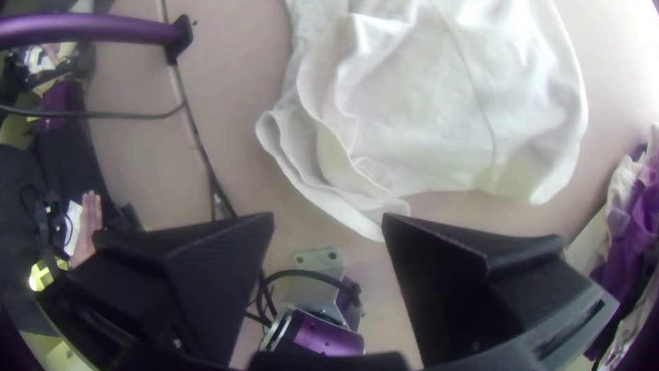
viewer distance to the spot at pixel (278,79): 19.6 cm
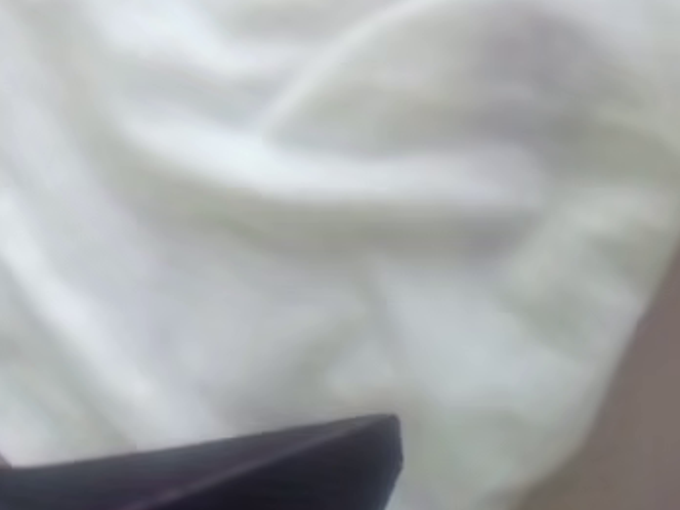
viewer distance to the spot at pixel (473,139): 12.7 cm
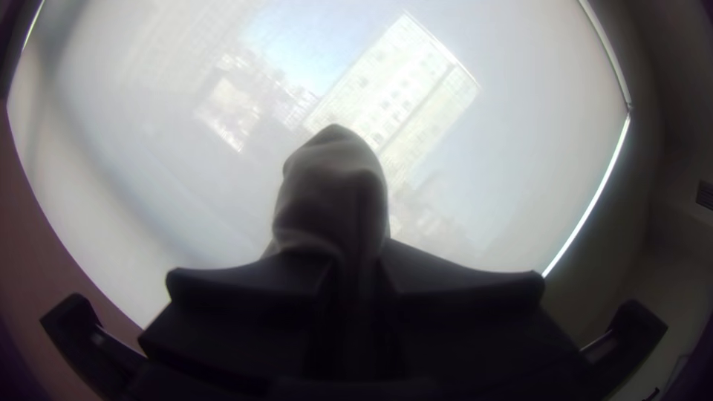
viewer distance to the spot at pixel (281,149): 38.0 cm
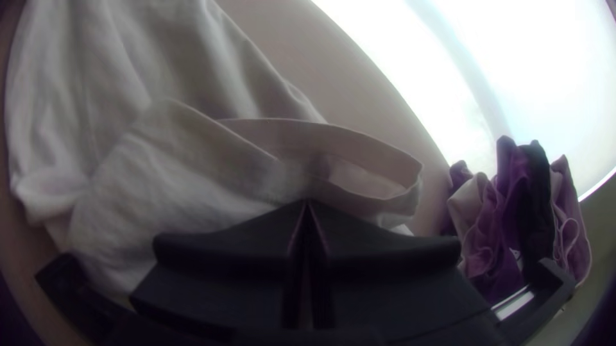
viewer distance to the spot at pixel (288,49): 20.4 cm
